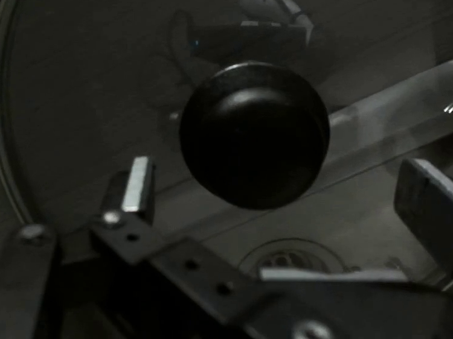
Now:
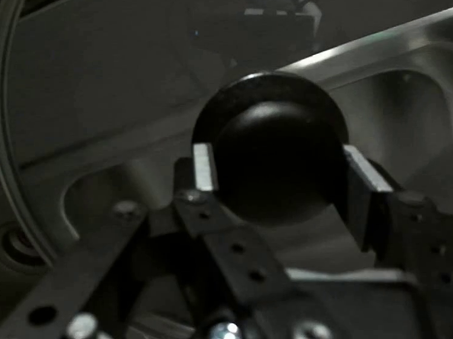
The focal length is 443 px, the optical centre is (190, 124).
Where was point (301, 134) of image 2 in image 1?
moved
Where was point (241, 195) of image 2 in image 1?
moved
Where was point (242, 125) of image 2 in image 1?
moved
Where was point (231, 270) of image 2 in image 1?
on the gripper
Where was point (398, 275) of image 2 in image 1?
on the gripper
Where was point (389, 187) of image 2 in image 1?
on the gripper
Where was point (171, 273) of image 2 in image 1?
on the gripper
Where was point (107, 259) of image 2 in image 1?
on the gripper
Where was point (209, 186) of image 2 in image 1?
on the gripper
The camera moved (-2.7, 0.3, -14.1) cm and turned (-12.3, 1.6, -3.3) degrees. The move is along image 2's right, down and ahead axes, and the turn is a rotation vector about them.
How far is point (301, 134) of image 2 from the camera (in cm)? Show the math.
Match in image 1: it moved, so can't triangulate
Depth by eye ≈ 15.3 cm
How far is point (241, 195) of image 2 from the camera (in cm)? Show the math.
Match in image 1: it moved, so can't triangulate
Depth by eye ≈ 15.9 cm
